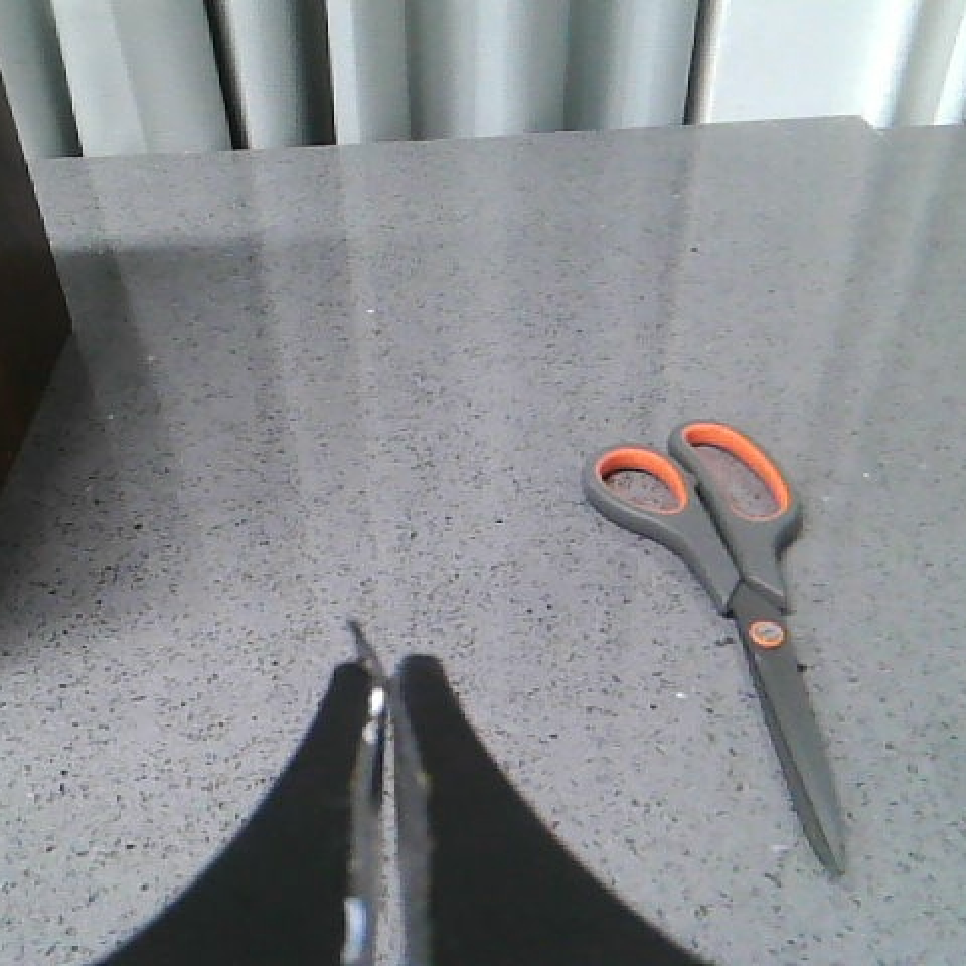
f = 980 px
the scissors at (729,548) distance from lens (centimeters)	36
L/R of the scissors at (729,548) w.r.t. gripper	right
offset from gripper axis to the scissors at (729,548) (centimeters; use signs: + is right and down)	[13, 9]
